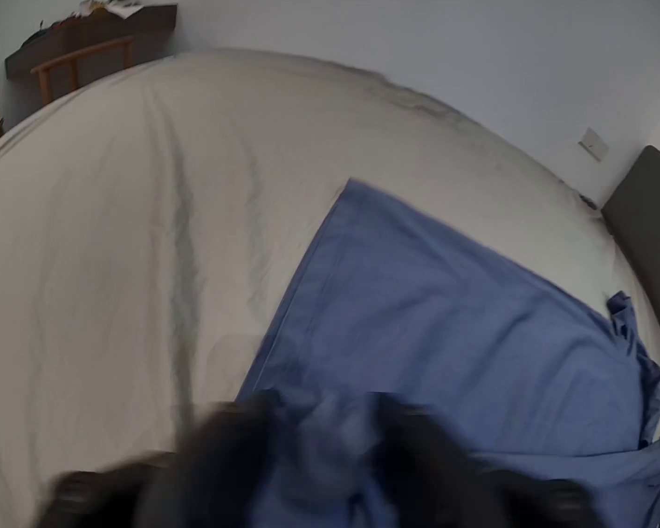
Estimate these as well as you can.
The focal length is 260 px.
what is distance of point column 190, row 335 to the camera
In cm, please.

around 13.6 cm

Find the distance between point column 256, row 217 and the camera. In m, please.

around 0.211 m

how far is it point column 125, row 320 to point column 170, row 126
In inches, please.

around 11.4 in

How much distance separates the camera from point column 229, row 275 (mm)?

around 169 mm

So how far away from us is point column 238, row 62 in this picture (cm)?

around 64.0 cm

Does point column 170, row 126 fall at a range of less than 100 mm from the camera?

nope

